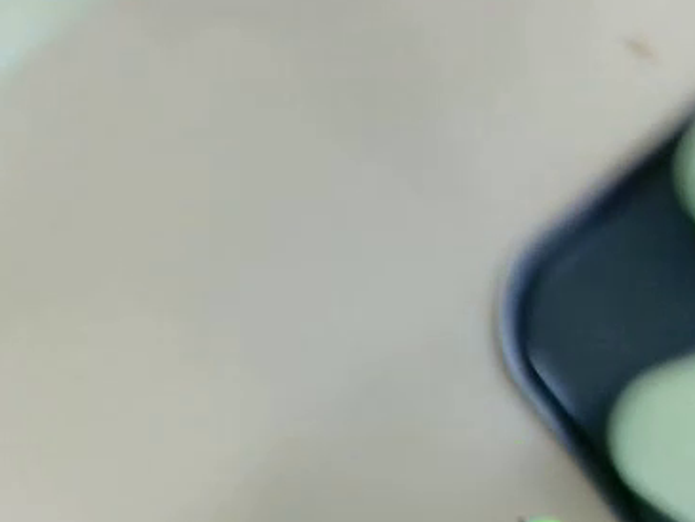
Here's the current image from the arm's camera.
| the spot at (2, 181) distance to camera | 37.2 cm |
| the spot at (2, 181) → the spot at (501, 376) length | 30.0 cm |
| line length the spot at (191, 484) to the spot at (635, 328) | 23.8 cm |
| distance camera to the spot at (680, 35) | 36.0 cm |
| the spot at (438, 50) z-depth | 36.7 cm |
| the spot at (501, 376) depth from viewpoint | 33.1 cm |
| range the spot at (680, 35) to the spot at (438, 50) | 14.6 cm |
